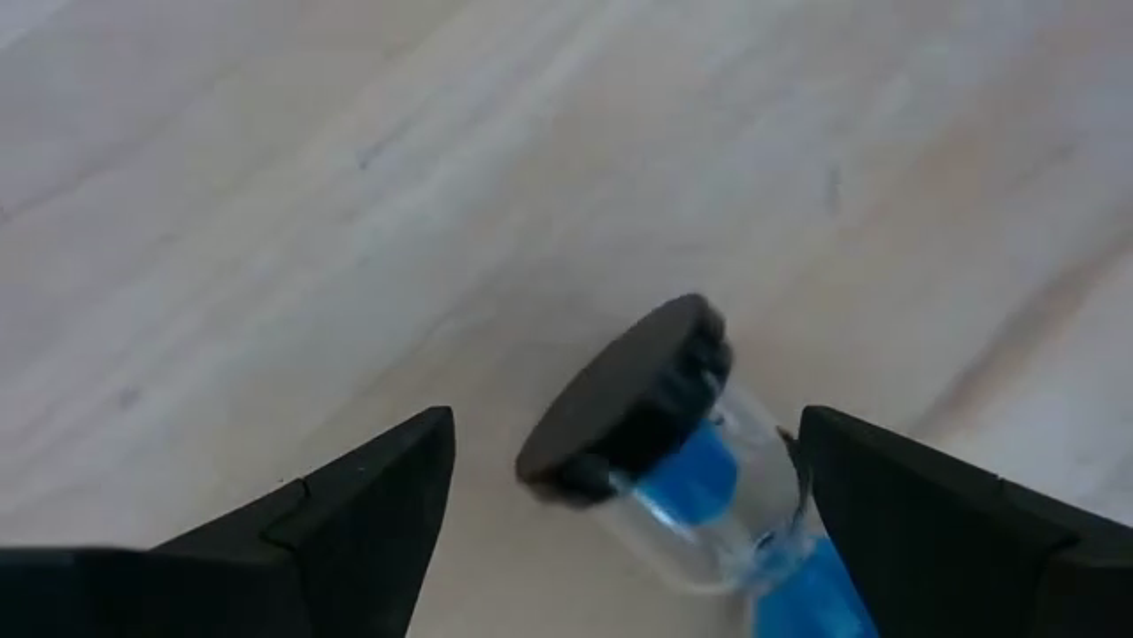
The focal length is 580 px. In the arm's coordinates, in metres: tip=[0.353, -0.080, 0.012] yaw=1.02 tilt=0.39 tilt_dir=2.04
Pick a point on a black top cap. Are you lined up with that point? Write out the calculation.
Black top cap: at (634, 401)
Going straight down, the gripper lands at: (624, 425)
Gap right in the image ~ -0.005 m
Gap up in the image ~ 0.008 m
Image right, in the arm's axes = (cos(yaw), sin(yaw)) = (cos(1.02), sin(1.02)) = (0.523, 0.852)
Image up, in the arm's axes = (-sin(yaw), cos(yaw)) = (-0.852, 0.523)
Move = gap right * image right + gap up * image up = -0.005 * (0.523, 0.852) + 0.008 * (-0.852, 0.523) = (-0.009, 0.000) m
Target = tip + move = (0.353, -0.080) + (-0.009, 0.000) = (0.344, -0.080) m
Length of the move = sqrt((-0.009)**2 + 0.000**2) = 0.009 m
Lined up (within 0.02 m)? 0.009 < 0.02, so yes
